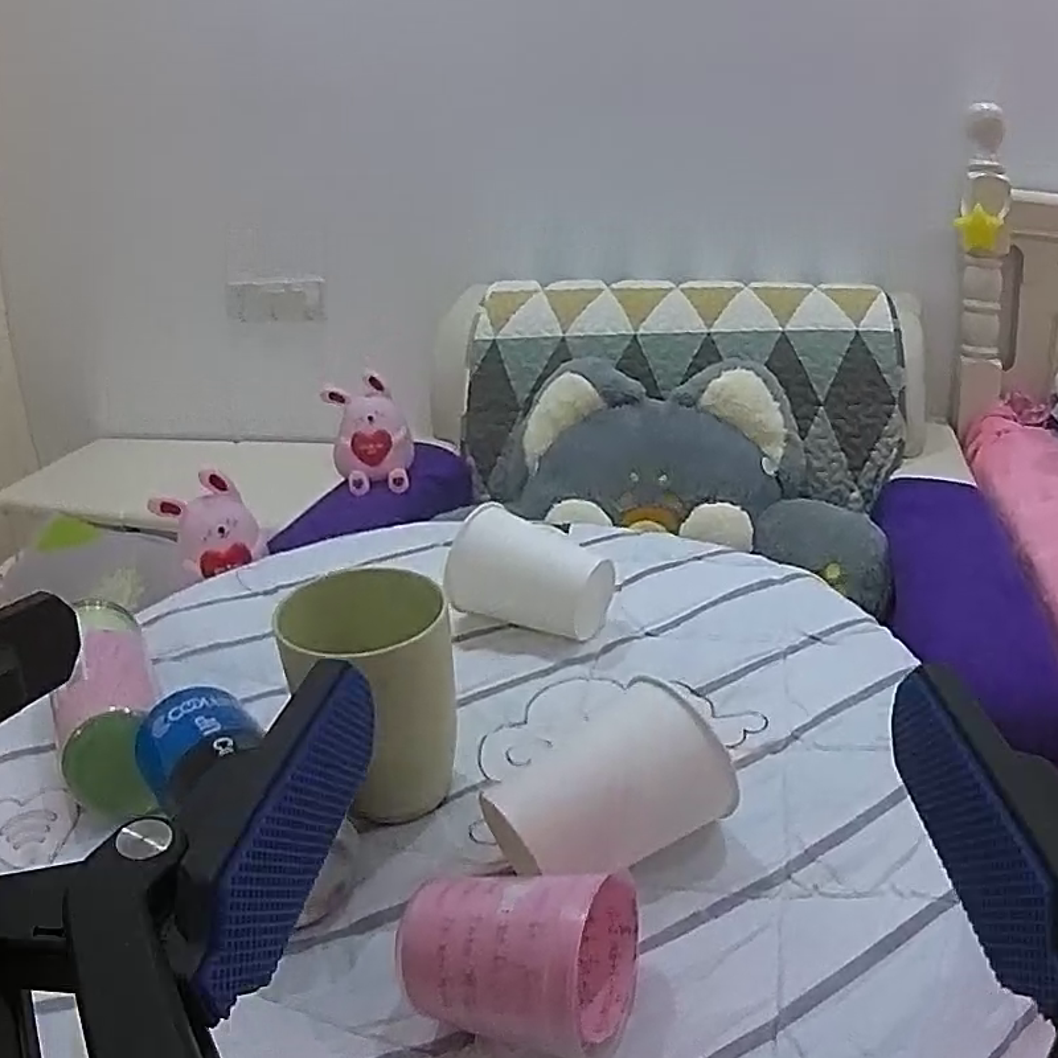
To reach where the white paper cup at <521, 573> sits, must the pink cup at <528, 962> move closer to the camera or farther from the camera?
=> farther
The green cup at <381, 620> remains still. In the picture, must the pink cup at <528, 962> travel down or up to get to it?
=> up
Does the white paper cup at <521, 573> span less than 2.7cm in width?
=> No
